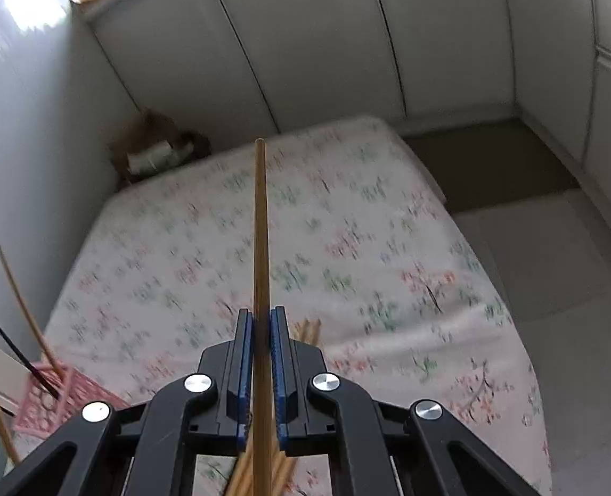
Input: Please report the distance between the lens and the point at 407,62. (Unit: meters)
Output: 0.794 meters
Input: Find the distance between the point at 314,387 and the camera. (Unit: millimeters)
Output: 78 millimeters
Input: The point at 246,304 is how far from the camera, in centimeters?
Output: 34.6 centimeters
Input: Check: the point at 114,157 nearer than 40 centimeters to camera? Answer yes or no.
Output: No
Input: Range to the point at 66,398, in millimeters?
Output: 196 millimeters
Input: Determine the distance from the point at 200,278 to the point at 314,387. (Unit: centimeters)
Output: 34.0 centimeters
